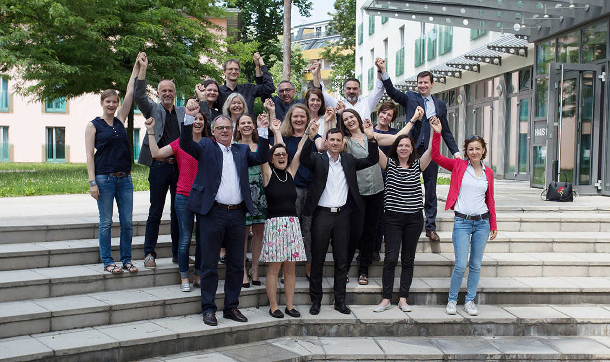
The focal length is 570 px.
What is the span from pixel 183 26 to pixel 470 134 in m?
11.0

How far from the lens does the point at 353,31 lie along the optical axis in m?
43.5

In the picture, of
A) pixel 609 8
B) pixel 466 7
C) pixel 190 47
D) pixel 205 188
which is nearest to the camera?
pixel 205 188

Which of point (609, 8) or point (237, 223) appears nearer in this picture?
point (237, 223)

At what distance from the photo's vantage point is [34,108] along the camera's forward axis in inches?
1439

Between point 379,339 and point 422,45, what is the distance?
2016cm

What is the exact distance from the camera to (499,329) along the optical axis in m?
5.84

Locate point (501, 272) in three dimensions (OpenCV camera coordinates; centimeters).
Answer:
(240, 111, 695)

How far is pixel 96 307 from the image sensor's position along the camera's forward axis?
5.16 meters

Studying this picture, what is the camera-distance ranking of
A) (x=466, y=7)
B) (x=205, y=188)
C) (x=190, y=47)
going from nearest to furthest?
(x=205, y=188), (x=466, y=7), (x=190, y=47)

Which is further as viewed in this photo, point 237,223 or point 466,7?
point 466,7

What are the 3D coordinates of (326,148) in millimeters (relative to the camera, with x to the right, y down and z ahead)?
(231, -362, 6250)

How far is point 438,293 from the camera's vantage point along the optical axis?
639 cm

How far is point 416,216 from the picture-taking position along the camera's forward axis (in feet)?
20.1

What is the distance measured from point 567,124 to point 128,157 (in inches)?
365

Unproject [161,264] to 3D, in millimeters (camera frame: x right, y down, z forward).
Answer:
(-1589, 923, 6316)

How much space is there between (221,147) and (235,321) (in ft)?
5.58

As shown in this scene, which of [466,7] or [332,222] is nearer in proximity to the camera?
[332,222]

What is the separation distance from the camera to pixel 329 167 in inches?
236

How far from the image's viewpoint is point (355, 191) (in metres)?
6.04

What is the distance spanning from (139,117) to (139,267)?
3443 cm

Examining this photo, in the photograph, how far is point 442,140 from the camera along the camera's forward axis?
23.1 meters

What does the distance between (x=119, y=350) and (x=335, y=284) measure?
7.46 ft
